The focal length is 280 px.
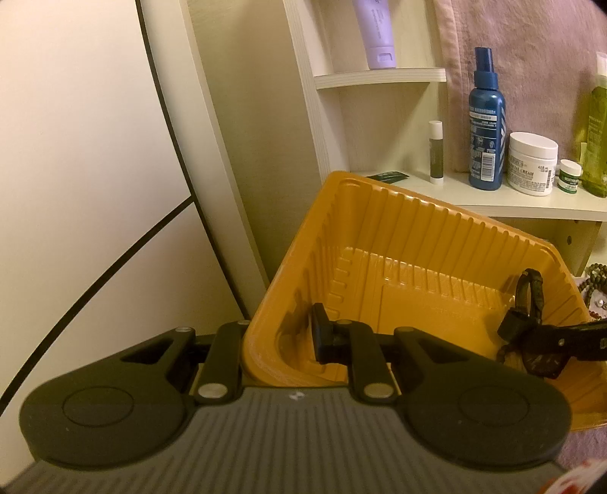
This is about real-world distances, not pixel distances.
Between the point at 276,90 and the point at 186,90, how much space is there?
116 mm

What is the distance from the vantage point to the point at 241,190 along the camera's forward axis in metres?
0.43

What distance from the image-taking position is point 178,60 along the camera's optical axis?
0.940 ft

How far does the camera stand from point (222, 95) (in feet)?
1.13

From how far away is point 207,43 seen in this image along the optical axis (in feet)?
1.00

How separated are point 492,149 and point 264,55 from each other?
0.28 meters

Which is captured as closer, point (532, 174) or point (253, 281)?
point (532, 174)

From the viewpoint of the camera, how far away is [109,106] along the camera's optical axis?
0.776ft

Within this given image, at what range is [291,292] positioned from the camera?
0.415 ft

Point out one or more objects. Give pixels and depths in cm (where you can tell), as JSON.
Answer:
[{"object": "orange tray", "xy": [410, 236], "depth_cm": 25.5}, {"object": "pink towel", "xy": [531, 49]}, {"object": "purple tube", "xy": [375, 30], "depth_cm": 20.7}]

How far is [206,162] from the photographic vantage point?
35.8 centimetres

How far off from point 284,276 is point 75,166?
236 millimetres

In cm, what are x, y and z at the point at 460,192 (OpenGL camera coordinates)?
(17.1, 5.2, -26.6)

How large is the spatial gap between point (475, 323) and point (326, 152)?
8.28 inches

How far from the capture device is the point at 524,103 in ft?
0.73

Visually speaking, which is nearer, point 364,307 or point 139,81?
point 364,307

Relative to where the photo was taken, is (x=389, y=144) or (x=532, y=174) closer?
(x=532, y=174)

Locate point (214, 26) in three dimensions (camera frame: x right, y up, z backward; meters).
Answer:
(-0.112, 0.284, -0.289)
